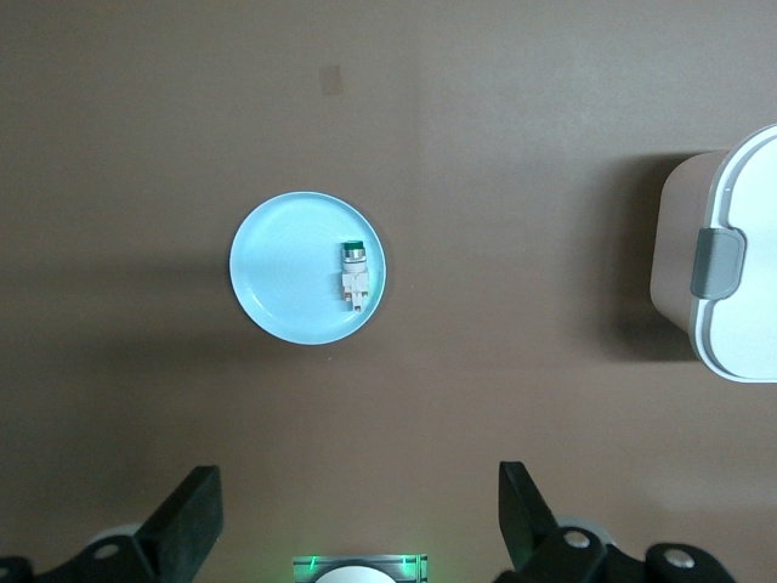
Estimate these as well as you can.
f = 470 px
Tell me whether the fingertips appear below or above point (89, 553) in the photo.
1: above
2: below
1
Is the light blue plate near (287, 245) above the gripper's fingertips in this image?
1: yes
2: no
1
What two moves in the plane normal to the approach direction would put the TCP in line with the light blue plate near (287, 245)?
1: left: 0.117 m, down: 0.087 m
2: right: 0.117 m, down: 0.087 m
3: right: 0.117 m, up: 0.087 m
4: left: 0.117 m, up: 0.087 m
4
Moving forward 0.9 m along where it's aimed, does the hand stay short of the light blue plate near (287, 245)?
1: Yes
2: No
2
